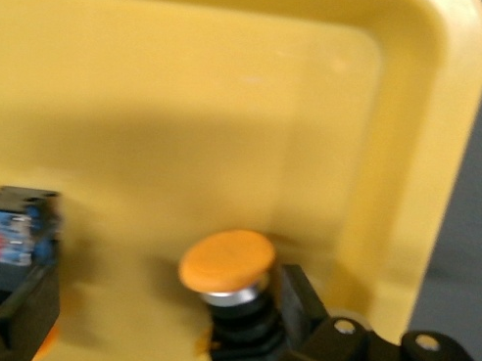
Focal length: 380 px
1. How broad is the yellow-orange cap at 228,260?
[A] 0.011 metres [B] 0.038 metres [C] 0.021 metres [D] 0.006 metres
[B] 0.038 metres
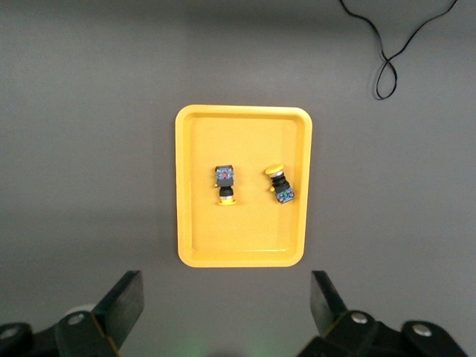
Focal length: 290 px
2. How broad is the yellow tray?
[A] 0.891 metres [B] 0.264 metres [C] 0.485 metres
[B] 0.264 metres
